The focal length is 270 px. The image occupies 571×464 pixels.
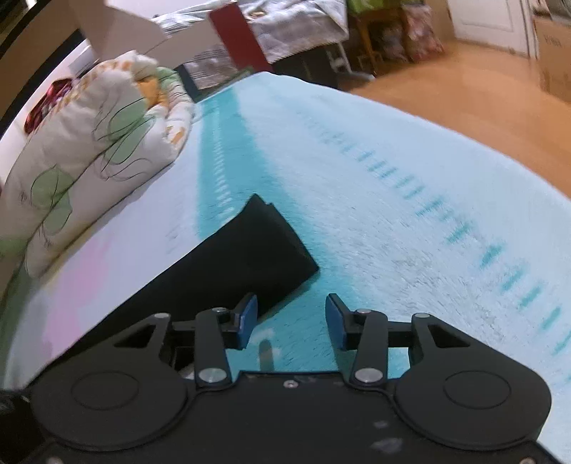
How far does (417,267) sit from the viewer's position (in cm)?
15.2

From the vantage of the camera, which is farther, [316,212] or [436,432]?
[316,212]

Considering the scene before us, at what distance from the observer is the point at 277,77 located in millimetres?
654

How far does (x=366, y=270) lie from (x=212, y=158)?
1.084 feet

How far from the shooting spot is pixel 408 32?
46.16 inches

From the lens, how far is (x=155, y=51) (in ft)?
2.147

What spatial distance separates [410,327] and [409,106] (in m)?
1.170

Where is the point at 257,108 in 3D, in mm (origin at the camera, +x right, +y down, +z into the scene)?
(-67, -261, 488)

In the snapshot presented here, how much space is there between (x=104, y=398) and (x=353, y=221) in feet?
0.615

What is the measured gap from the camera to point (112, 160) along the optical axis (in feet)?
1.437

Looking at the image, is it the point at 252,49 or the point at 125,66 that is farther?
the point at 252,49

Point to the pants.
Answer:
(250, 257)

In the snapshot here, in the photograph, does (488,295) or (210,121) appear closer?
(488,295)

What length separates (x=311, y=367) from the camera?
0.141 m

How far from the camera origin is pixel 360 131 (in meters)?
0.279

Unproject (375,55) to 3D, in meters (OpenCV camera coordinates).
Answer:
(0.560, -1.219, 1.401)

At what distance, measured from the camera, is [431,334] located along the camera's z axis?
0.234 feet

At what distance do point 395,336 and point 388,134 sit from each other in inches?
9.19
